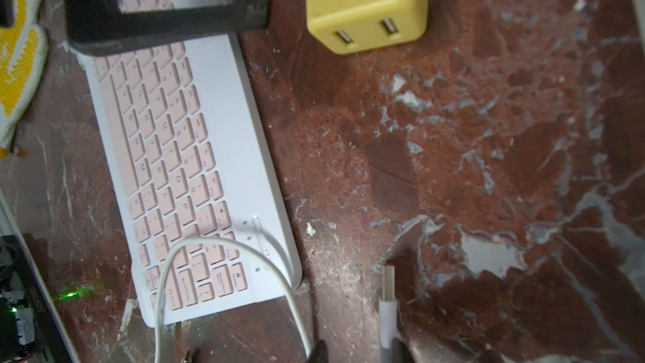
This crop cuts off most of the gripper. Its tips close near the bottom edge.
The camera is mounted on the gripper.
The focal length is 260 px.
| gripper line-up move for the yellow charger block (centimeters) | right by 0.2, up by 10.3 |
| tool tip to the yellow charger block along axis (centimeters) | 3.9 |
